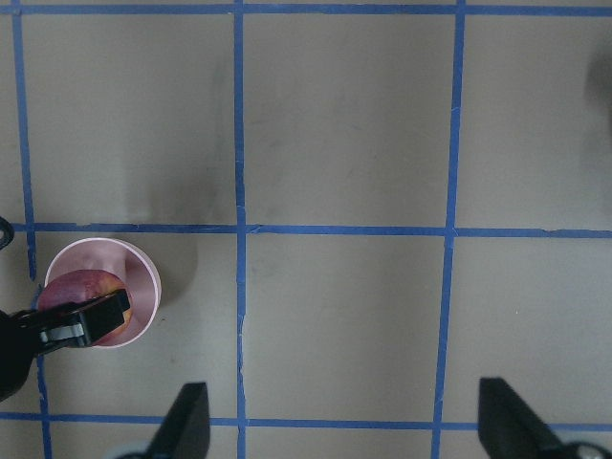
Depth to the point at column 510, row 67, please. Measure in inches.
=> The point at column 510, row 67 sits about 19 inches away.
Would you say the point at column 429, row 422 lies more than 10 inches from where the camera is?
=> yes
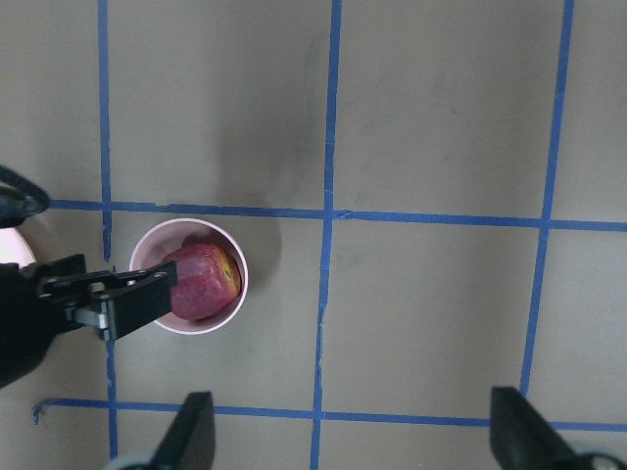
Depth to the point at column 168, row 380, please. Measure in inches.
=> The point at column 168, row 380 sits about 21 inches away.
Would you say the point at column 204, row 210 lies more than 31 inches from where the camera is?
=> no
